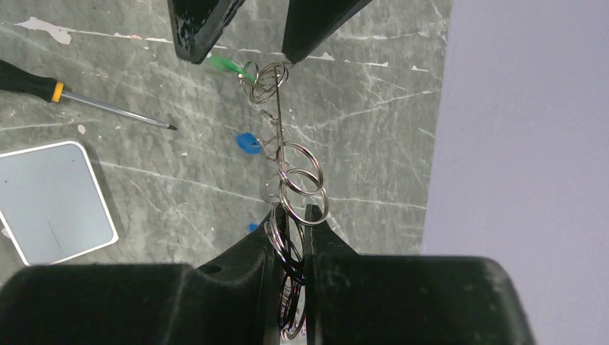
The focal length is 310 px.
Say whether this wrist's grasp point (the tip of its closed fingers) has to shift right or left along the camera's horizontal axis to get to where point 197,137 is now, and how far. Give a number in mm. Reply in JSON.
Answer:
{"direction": "left", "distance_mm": 120}

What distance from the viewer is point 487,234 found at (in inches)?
22.29

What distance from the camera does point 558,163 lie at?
468 millimetres

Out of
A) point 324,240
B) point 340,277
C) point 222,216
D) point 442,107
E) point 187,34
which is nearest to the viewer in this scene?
point 340,277

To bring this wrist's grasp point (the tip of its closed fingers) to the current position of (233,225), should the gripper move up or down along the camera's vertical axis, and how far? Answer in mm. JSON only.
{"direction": "down", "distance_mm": 51}

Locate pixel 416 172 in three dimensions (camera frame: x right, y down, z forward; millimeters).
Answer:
(209, 2, 609)

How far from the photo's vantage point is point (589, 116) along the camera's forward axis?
0.432 meters

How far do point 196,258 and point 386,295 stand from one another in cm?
38.7

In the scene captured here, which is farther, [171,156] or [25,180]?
[171,156]

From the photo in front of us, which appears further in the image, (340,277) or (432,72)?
(432,72)

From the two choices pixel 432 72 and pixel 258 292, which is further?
pixel 432 72

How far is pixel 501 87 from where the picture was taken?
520 mm

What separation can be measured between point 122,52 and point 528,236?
0.621 meters

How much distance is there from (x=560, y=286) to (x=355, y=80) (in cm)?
45.3

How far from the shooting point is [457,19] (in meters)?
0.565

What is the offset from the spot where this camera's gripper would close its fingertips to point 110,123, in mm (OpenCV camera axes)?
(-185, -64, 146)

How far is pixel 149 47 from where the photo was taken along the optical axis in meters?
0.301

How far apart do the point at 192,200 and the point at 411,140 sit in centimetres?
40.1

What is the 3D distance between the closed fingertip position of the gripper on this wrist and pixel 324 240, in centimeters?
5.5

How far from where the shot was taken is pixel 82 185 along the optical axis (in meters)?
0.275

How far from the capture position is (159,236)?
0.346m

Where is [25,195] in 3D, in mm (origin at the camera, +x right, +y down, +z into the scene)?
(-234, 20, 253)

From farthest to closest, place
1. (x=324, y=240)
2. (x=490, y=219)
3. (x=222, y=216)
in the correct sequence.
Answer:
1. (x=490, y=219)
2. (x=222, y=216)
3. (x=324, y=240)

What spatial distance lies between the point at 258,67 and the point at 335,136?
155 millimetres

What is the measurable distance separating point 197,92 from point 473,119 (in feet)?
1.564

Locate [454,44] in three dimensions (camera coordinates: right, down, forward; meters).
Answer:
(0.269, -0.234, 0.575)

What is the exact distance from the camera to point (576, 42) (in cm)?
43.6
